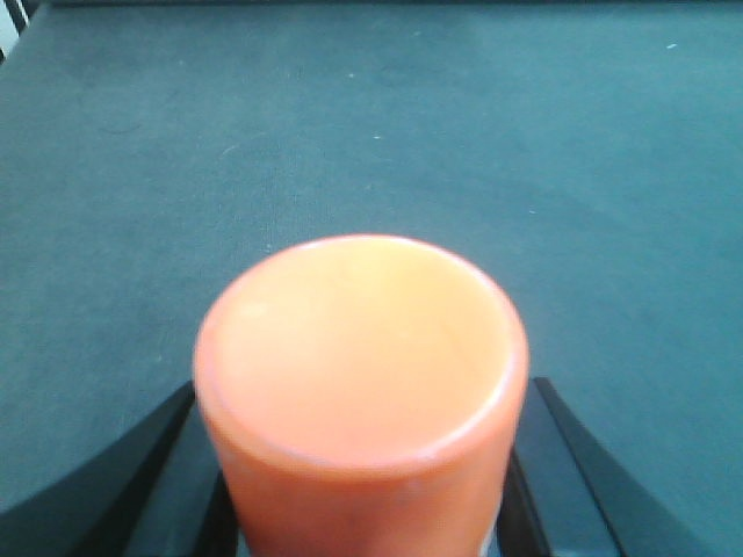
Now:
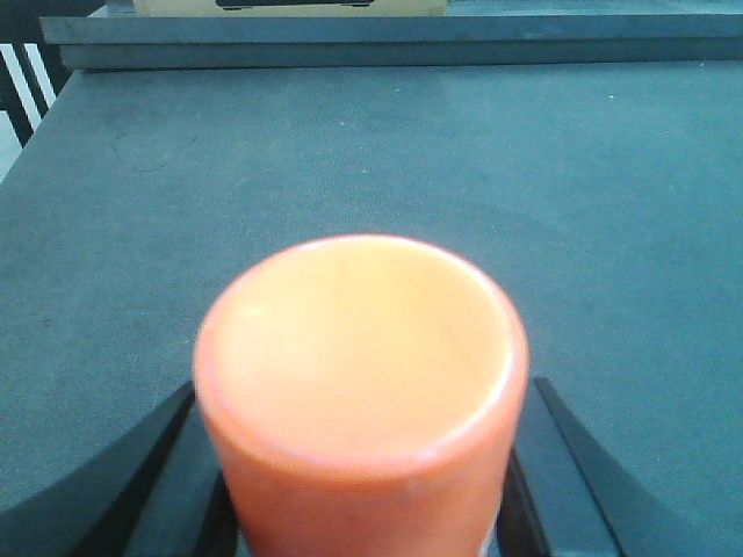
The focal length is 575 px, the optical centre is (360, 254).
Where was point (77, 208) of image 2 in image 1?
[33, 179]
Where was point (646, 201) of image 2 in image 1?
[716, 181]
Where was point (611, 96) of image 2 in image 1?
[672, 46]
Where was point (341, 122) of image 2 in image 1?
[351, 73]
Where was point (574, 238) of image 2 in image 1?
[630, 228]
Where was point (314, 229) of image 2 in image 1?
[316, 211]
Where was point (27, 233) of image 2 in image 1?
out of view
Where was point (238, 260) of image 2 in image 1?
[224, 251]
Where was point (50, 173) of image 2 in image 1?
[5, 134]
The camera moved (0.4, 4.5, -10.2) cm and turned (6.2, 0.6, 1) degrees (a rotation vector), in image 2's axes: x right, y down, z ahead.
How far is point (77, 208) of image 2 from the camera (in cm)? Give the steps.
In image 1: (33, 179)
Lens distortion: small
Corrected for the turn = (33, 179) rotated by (-6.2, -0.6, -1) degrees = (27, 247)
Parallax in x = 27 - 77 = -50 px
Pixels from centre = 27 - 360 = -333 px
Depth = (focal length × move right - pixels from centre × move ahead) / parallax = (575 × 0.4 - (-333) × (-10.2)) / (-50) = (230 - 3396.6) / (-50) = -3166.6 / (-50) = 63.3 cm
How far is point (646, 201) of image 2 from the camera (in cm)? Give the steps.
In image 1: (716, 181)
Lens distortion: small
Corrected for the turn = (716, 181) rotated by (-6.2, -0.6, -1) degrees = (704, 238)
Parallax in x = 704 - 646 = 58 px
Pixels from centre = 704 - 360 = 344 px
Depth = (focal length × move right - pixels from centre × move ahead) / parallax = (575 × 0.4 - 344 × (-10.2)) / 58 = (230 - (-3508.8)) / 58 = 3738.8 / 58 = 64.5 cm
